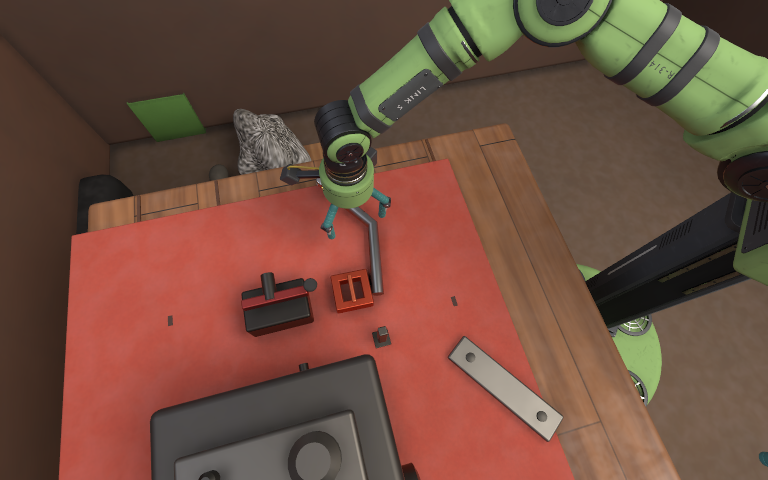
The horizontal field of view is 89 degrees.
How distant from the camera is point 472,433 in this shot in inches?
24.56

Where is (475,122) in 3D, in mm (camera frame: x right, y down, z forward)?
(438, -562, 1878)

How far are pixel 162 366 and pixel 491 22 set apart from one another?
68.7 centimetres

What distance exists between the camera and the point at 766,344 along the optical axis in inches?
58.77

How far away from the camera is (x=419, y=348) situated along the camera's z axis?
674 millimetres

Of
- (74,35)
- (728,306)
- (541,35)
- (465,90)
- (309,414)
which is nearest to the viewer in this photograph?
(541,35)

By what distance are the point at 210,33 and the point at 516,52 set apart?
133.9cm

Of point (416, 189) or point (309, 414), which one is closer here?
point (309, 414)

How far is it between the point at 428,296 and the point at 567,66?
1889mm

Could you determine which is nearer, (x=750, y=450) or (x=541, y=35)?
(x=541, y=35)

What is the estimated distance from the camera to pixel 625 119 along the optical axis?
1917 mm

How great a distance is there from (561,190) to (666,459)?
4.254 ft

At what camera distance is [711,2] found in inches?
72.77

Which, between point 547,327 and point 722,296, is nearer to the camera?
point 547,327

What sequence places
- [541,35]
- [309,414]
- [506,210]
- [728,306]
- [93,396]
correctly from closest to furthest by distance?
[541,35], [309,414], [93,396], [506,210], [728,306]

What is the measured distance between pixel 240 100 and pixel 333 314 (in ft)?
4.427

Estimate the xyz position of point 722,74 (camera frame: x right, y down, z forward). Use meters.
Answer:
(0.329, -0.161, 0.381)

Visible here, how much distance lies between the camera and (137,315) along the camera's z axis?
2.234 ft

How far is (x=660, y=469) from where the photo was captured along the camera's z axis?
0.618 m

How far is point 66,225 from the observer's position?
1.325 meters

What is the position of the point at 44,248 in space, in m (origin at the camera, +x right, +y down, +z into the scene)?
(-1.036, 0.026, 1.199)

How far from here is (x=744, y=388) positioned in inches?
56.10

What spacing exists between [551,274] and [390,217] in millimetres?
325
